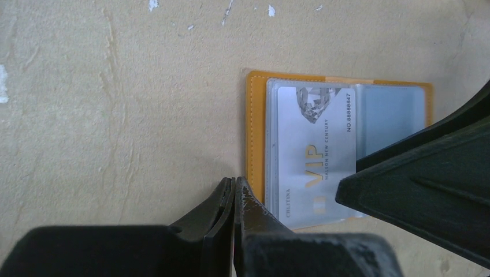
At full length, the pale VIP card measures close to 9.1cm.
